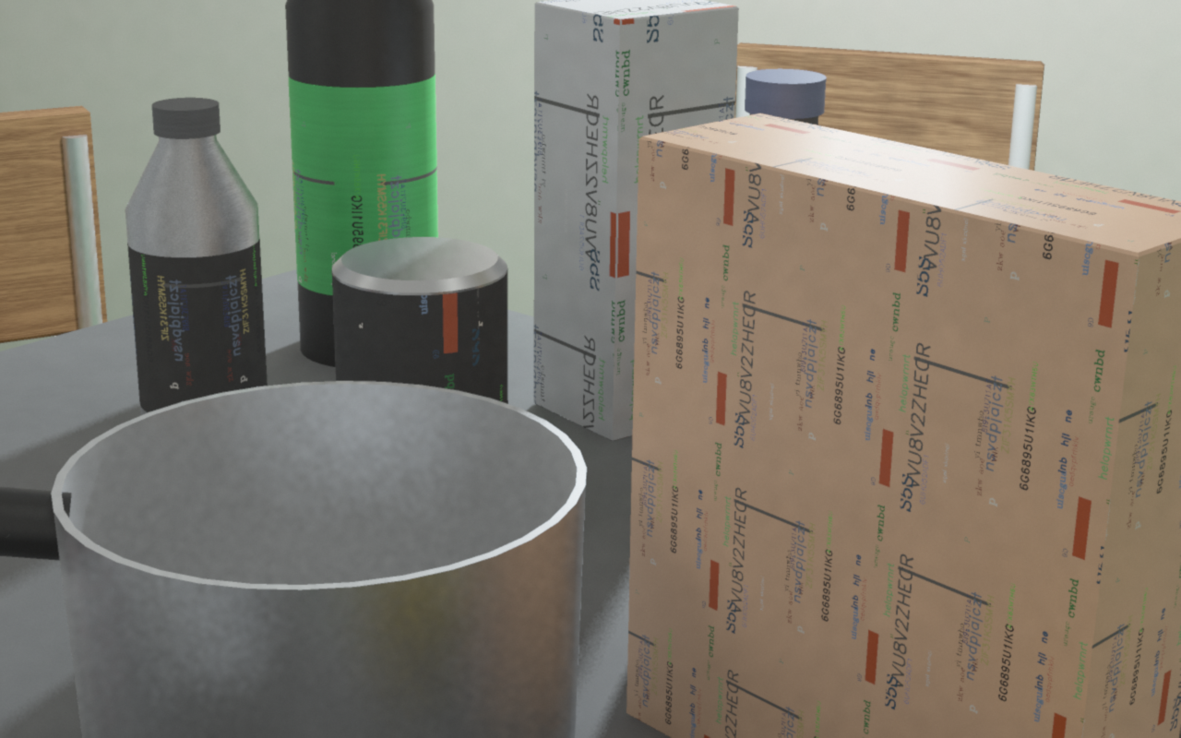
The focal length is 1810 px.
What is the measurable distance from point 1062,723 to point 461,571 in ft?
0.564

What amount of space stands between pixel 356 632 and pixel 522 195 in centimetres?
275.8

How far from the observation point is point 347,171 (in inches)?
36.31

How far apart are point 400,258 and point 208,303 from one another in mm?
115

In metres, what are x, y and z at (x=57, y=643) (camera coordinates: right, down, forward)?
(-0.198, 0.102, 0.672)

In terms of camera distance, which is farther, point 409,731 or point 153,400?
point 153,400

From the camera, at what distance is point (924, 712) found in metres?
0.526

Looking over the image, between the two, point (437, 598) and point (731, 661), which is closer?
point (437, 598)

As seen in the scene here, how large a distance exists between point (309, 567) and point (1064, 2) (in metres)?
2.435

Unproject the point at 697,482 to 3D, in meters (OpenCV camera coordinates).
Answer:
(0.034, 0.036, 0.576)

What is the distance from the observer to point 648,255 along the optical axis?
0.569 metres

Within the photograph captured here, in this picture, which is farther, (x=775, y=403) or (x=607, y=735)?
(x=607, y=735)

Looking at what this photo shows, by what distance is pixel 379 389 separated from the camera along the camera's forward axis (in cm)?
66.3

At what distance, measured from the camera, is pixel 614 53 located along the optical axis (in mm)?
806

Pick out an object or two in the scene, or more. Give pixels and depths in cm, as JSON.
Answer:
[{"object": "bottle", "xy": [194, 264], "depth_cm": 81.9}, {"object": "box", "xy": [592, 178], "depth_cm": 83.7}]

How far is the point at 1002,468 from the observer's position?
19.14 inches

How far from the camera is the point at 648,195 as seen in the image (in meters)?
0.563

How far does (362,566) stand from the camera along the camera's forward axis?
0.686 metres
